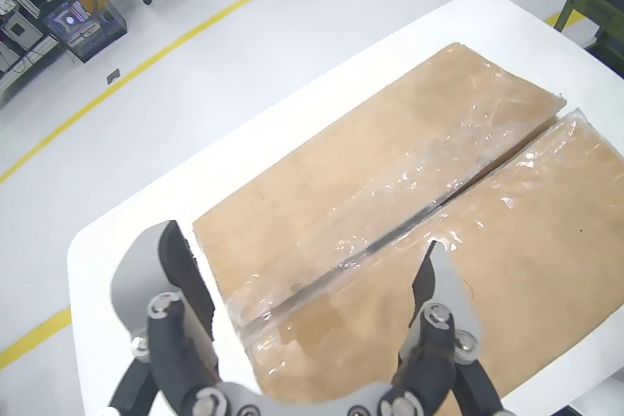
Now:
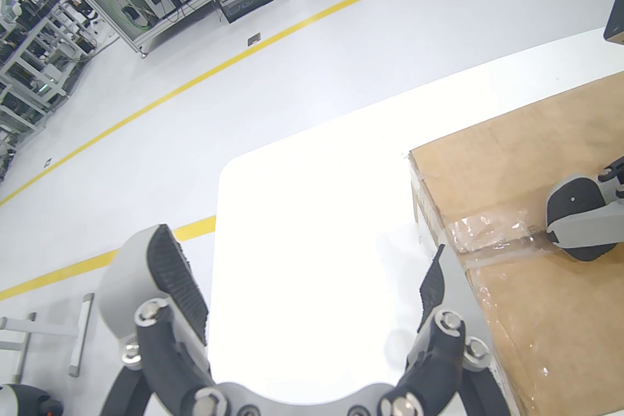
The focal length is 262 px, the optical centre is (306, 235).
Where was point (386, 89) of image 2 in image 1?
[257, 107]
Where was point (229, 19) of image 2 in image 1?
[83, 59]
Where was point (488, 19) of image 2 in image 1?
[334, 25]
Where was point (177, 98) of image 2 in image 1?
[39, 155]
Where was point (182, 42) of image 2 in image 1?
[35, 91]
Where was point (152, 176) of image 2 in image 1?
[28, 251]
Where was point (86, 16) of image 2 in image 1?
out of view
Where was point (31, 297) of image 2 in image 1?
out of view
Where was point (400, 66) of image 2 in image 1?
[265, 83]
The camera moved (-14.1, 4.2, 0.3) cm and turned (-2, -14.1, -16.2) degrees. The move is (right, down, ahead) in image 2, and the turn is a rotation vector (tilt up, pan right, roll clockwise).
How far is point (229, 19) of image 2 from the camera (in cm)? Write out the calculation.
In image 1: (83, 59)
Lens distortion: too large to triangulate
Estimated depth: about 235.9 cm
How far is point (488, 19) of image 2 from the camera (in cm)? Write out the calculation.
In image 1: (334, 25)
Lens distortion: too large to triangulate
Estimated depth: about 129.6 cm
